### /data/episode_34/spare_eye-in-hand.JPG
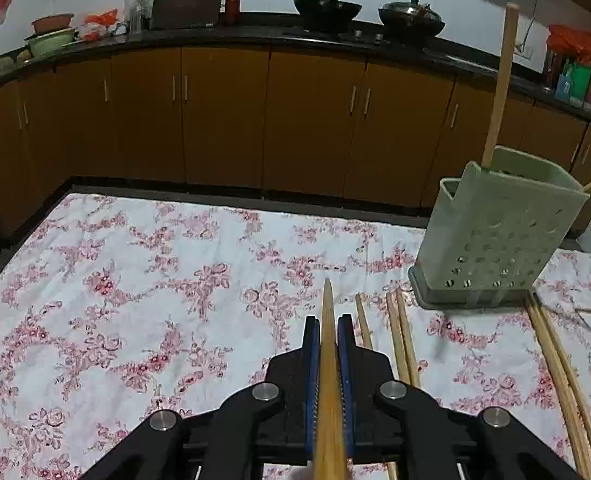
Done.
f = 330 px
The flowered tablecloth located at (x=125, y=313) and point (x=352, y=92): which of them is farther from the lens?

That would be point (x=352, y=92).

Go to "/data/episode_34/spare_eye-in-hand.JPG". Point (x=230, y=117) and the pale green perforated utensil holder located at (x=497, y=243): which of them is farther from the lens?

That's point (x=230, y=117).

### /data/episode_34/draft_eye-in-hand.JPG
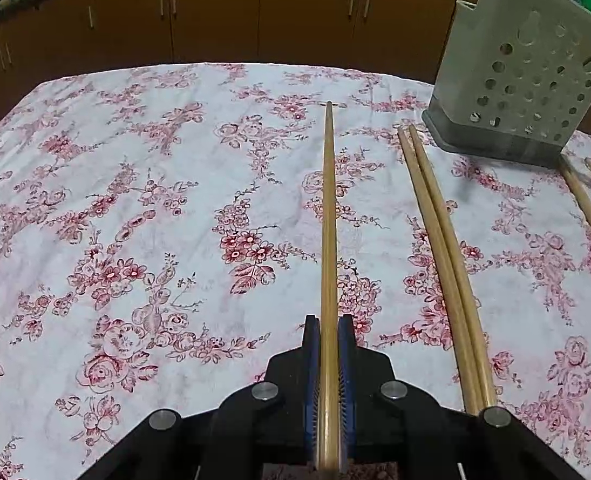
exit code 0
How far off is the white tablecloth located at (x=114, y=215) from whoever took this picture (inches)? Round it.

The depth is 7 inches.

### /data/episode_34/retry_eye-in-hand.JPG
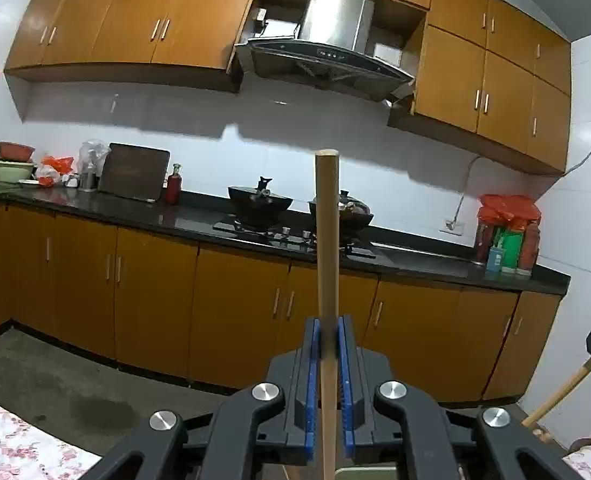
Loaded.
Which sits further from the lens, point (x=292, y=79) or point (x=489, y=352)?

Point (x=292, y=79) lies farther out.

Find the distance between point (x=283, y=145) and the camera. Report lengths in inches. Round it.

72 inches or so.

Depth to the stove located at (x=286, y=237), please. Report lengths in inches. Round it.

Its depth is about 58 inches.

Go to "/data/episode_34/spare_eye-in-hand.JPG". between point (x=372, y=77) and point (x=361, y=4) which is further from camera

It's point (x=361, y=4).

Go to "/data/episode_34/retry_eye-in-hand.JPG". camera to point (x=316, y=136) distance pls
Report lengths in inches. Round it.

72 inches from the camera.

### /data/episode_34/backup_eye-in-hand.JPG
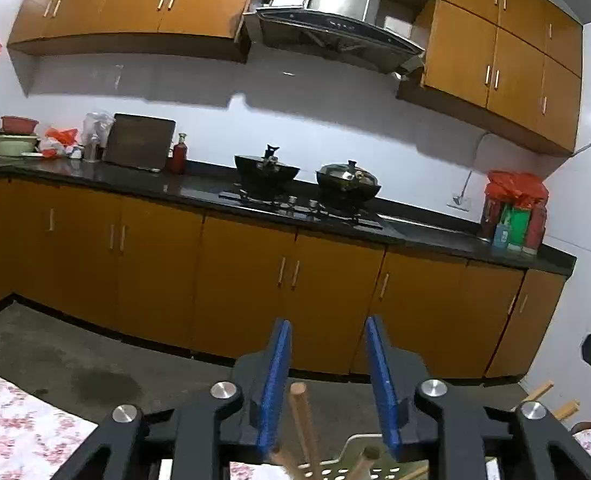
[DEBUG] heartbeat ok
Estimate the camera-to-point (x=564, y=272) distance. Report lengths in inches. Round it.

56 inches.

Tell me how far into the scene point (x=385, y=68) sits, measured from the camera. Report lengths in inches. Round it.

It's 65 inches away.

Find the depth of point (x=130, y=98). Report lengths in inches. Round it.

Roughly 67 inches from the viewpoint.

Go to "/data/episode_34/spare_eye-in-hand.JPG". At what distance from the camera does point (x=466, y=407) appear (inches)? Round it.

Somewhere near 8 inches.

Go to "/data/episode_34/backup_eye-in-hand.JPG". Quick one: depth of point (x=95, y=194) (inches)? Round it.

50 inches.

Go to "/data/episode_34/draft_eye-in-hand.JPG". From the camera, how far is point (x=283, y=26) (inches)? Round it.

About 45 inches.

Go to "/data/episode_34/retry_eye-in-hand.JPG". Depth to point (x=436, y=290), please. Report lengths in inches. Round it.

Maybe 55 inches.

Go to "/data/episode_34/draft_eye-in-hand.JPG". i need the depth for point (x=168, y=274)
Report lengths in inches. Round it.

That's 6 inches.

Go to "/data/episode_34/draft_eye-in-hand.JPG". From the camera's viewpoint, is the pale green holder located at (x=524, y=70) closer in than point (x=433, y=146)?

Yes

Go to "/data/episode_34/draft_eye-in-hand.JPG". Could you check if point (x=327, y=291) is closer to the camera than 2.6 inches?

No

